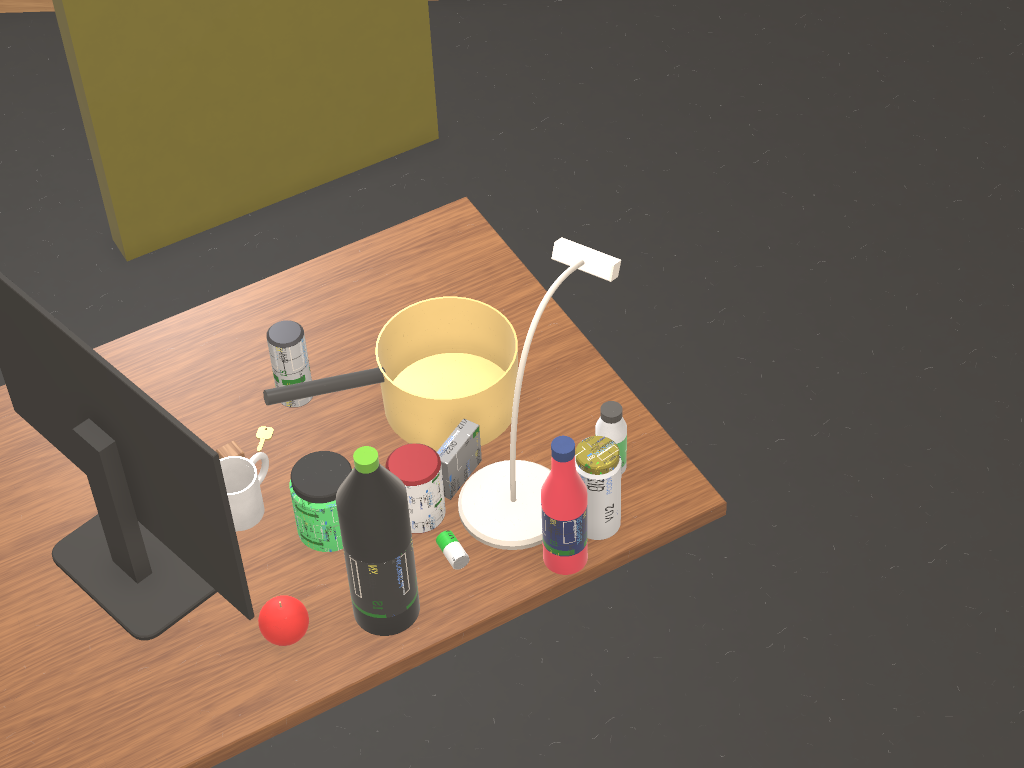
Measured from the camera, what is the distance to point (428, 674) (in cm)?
361.4

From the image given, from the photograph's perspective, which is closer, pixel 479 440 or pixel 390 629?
pixel 390 629

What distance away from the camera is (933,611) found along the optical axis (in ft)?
12.05

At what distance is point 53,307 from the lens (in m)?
4.31

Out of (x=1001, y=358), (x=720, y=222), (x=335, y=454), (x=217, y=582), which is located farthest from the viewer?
(x=720, y=222)

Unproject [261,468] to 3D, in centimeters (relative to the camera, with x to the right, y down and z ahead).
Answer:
(-34.7, 11.7, 268.7)

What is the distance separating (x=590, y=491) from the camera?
8.342ft

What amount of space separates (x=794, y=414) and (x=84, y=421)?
6.396ft

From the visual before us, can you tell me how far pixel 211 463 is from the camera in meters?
2.19

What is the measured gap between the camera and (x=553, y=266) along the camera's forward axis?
4.34 meters

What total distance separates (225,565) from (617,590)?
4.890ft

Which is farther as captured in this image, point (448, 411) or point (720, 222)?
point (720, 222)

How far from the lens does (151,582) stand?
101.88 inches

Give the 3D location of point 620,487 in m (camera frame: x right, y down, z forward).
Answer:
(0.144, 0.137, 2.570)

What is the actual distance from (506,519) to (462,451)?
4.39 inches

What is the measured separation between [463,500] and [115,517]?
47.2 centimetres

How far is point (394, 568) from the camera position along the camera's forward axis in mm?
2432
